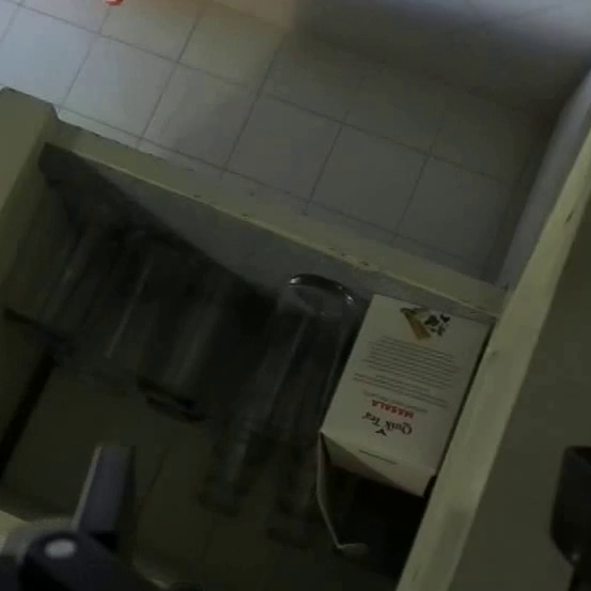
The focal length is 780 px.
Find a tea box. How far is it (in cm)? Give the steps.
Position in the image: (413, 375)
Edges: (369, 475), (431, 309)
Size in the image = sqrt((431 - 369)^2 + (475 - 309)^2) = 177 px
Physical size ≈ 14.2 cm
Distance = focal length * physical size / size in the image = 780 * 14.2 / 177 = 62.6 cm
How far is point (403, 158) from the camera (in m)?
0.93
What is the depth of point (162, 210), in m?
0.66
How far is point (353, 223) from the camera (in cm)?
91.8
